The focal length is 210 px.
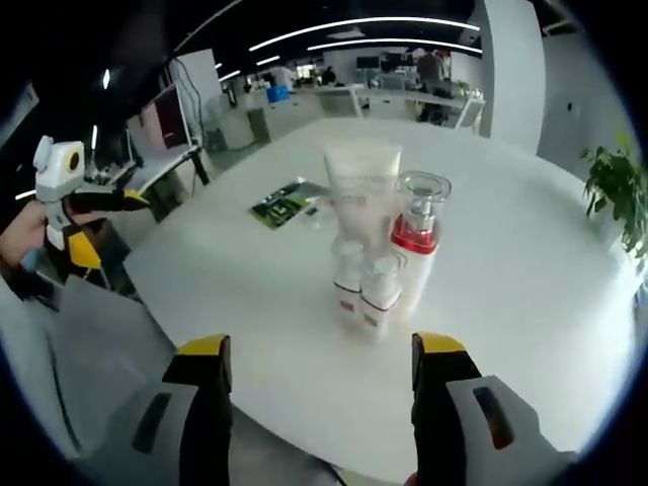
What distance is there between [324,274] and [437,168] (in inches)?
17.03

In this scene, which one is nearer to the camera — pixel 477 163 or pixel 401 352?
pixel 401 352

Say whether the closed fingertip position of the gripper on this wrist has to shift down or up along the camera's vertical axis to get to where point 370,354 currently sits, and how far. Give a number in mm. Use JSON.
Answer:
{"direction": "down", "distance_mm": 66}

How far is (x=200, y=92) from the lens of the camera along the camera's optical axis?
2926 millimetres

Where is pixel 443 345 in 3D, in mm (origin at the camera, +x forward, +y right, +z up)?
(85, 61, -50)

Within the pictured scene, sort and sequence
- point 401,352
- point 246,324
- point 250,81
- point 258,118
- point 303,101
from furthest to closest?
1. point 250,81
2. point 258,118
3. point 303,101
4. point 246,324
5. point 401,352

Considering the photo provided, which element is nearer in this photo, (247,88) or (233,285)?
(233,285)

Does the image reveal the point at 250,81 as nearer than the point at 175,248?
No

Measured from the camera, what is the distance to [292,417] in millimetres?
166

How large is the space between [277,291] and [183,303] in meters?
0.17

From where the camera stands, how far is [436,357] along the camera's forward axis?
78mm

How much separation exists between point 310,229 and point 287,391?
0.26 m

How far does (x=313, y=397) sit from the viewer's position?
0.597 ft

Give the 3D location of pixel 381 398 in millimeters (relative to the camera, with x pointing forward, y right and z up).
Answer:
(170, 61, -156)

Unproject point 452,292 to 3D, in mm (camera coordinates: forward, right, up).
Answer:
(241, 174, -64)

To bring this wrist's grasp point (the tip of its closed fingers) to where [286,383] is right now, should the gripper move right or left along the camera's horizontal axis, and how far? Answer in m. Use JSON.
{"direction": "left", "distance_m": 0.049}

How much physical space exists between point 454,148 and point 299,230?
628mm

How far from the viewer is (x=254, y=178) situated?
0.58m

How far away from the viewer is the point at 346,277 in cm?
17.4

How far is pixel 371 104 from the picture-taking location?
6.390 feet

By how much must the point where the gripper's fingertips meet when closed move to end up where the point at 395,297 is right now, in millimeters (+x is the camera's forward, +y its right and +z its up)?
(35, 49, 13)

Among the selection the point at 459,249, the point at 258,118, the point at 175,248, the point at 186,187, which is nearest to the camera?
the point at 459,249

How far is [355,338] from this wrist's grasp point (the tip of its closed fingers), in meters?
0.11

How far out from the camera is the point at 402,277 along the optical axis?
0.573 feet

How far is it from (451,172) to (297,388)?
56.8 centimetres

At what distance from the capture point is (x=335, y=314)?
25.2 cm

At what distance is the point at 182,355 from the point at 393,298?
0.488ft
